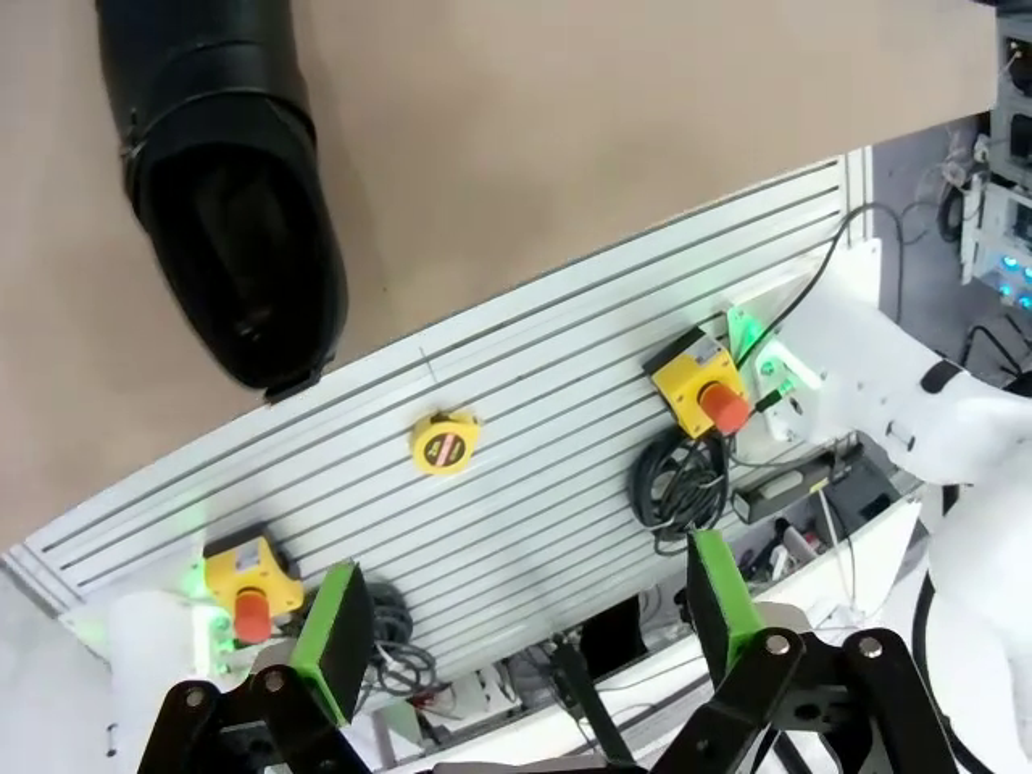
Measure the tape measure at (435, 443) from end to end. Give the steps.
Real size ≈ 5.8 cm
Endpoints: (411, 443), (474, 443)
Size in pixels = 474 - 411 = 63 px
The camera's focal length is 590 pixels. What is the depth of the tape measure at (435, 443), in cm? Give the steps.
Distance = focal length × real size / size in pixels = 590 × 5.8 / 63 = 54.3 cm
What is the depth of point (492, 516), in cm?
63.9
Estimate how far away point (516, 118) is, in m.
0.285
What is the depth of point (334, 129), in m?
0.257
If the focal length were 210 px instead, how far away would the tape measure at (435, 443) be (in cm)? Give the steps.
Distance = focal length × real size / size in pixels = 210 × 5.8 / 63 = 19.3 cm
